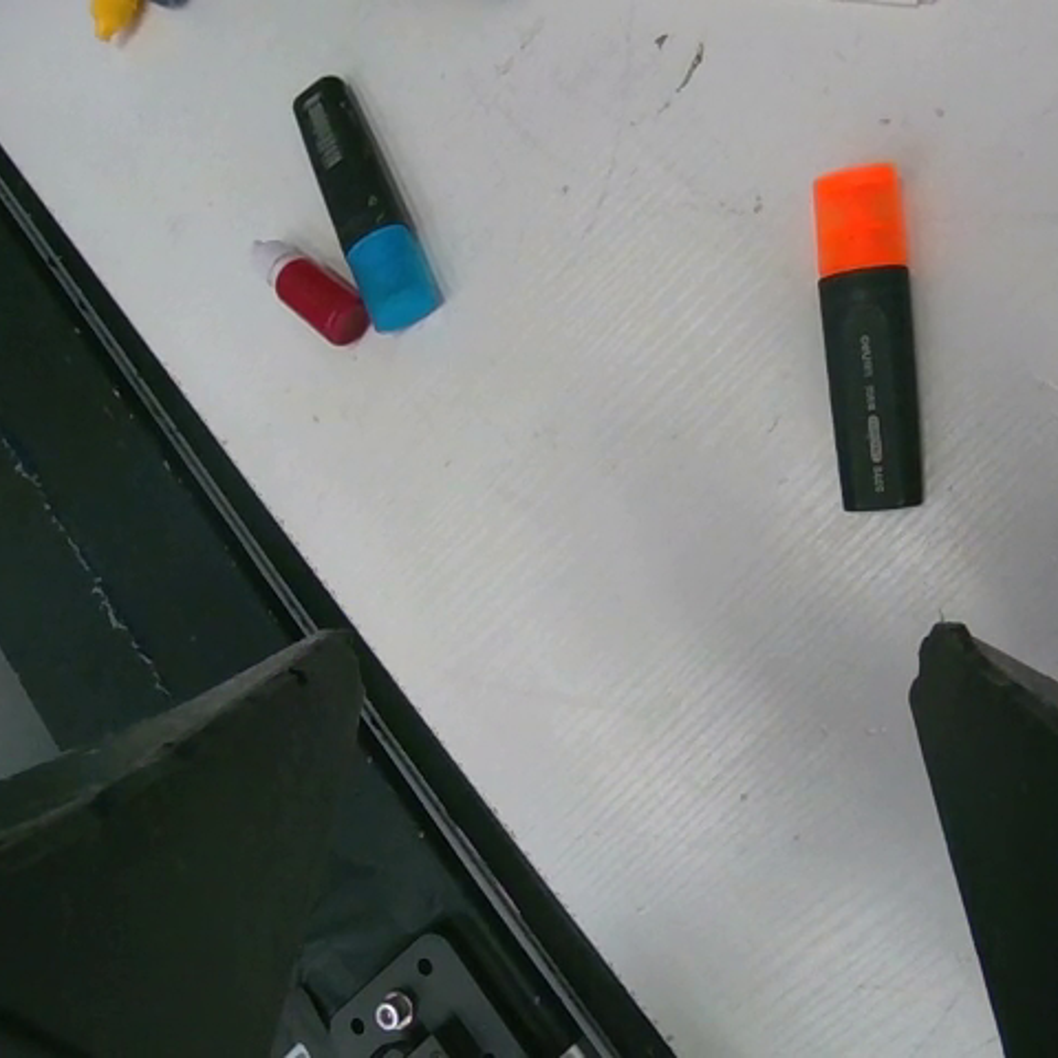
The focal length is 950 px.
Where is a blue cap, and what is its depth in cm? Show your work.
Pixel: (391, 270)
Opposite edges: (373, 231), (413, 324)
Size in pixels = √((413 − 373)² + (324 − 231)²) = 101 px
Physical size ≈ 3.7 cm
Distance = focal length × physical size ÷ size in pixels = 950 × 3.7 ÷ 101 = 34.8 cm
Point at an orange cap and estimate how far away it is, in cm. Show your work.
Pixel: (858, 192)
Opposite edges: (852, 171), (865, 267)
Size in pixels = √((865 − 852)² + (267 − 171)²) = 97 px
Physical size ≈ 3.1 cm
Distance = focal length × physical size ÷ size in pixels = 950 × 3.1 ÷ 97 = 30.4 cm
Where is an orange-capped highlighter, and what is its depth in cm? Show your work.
Pixel: (865, 292)
Opposite edges: (855, 168), (881, 510)
Size in pixels = √((881 − 855)² + (510 − 168)²) = 343 px
Physical size ≈ 10.5 cm
Distance = focal length × physical size ÷ size in pixels = 950 × 10.5 ÷ 343 = 29.1 cm
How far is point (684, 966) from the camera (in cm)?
31.9
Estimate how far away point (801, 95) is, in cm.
31.3
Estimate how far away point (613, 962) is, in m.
0.328
